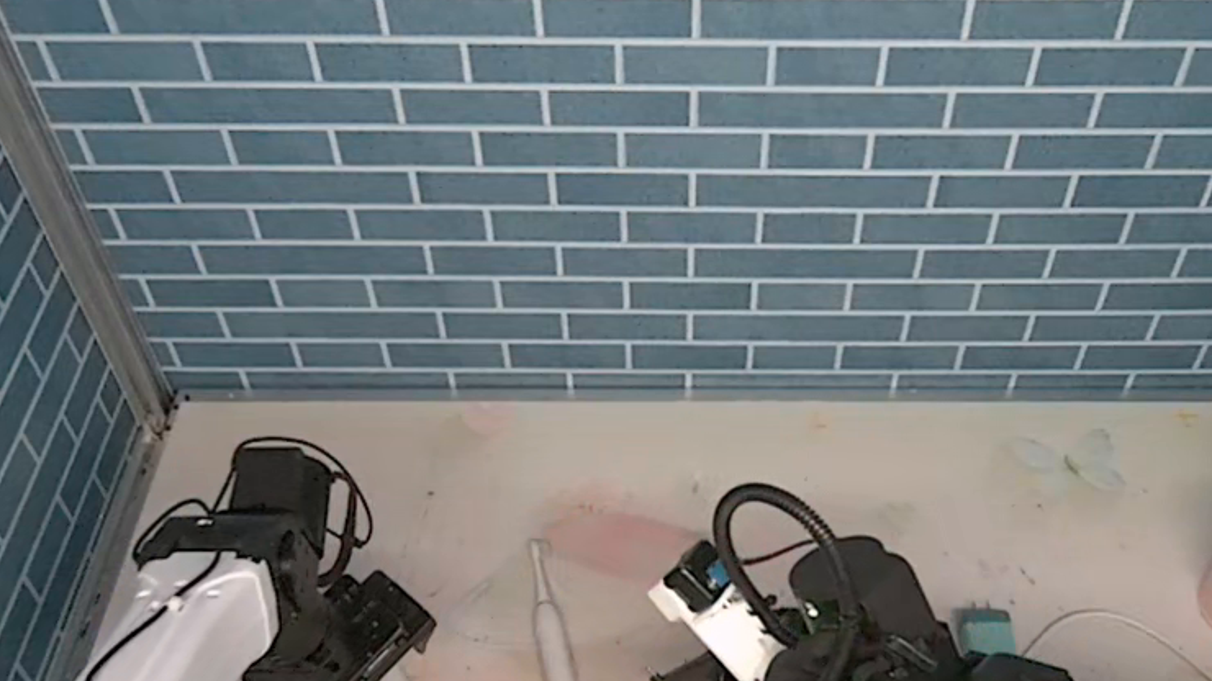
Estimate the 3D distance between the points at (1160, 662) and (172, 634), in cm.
80.6
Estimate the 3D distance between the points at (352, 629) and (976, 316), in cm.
69.3
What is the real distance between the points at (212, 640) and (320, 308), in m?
0.679
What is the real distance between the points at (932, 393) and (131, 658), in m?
0.907
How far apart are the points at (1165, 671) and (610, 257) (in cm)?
62.3
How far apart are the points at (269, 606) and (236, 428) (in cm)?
63.2
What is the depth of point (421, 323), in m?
1.204
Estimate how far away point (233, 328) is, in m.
1.209
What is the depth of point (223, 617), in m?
0.601
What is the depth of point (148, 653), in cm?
55.1
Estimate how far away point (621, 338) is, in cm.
121.9
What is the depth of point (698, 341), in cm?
122.3
